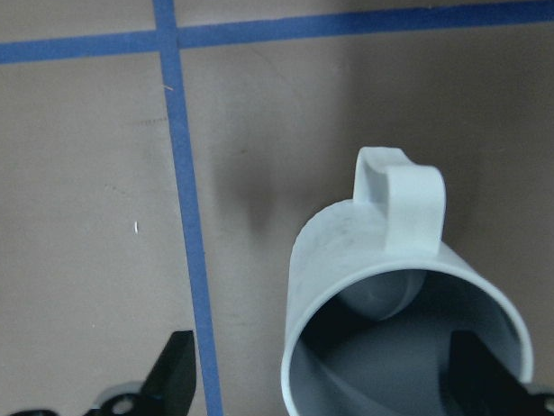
Estimate depth: pixel x=41, y=30.
A) 2.3 cm B) 4.8 cm C) 20.6 cm D) 10.0 cm
=> C
How far from the camera would you say pixel x=384, y=359 is?
A) 43.8 cm B) 64.6 cm C) 20.1 cm D) 29.6 cm
=> C
Report the depth value at pixel x=77, y=258.
A) 50.2 cm B) 24.5 cm
=> B
Judging from the image, how far is pixel x=432, y=25 from pixel x=77, y=258?
A) 13.8 cm B) 61.7 cm C) 22.7 cm D) 37.5 cm
=> C
how far is pixel x=384, y=359 from pixel x=289, y=235 in real life
A) 13.4 cm B) 8.0 cm C) 4.8 cm D) 22.2 cm
=> B
Please determine how far apart pixel x=12, y=212 and pixel x=41, y=30 are.
A) 6.3 cm B) 16.1 cm C) 10.1 cm
=> C
How far from the camera would you say pixel x=432, y=25 is?
A) 29.0 cm B) 19.8 cm C) 42.5 cm
=> B
Pixel x=12, y=212 — depth?
A) 23.8 cm B) 46.8 cm
=> A
